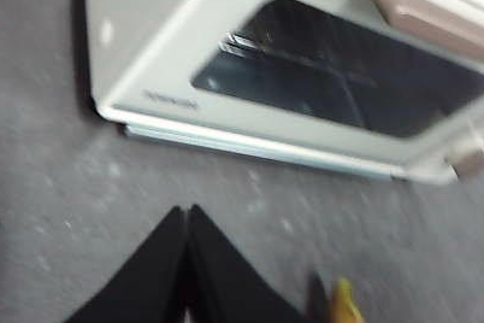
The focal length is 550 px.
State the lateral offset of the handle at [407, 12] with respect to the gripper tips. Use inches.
right 4.2
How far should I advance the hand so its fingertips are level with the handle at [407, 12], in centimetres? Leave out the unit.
16.1
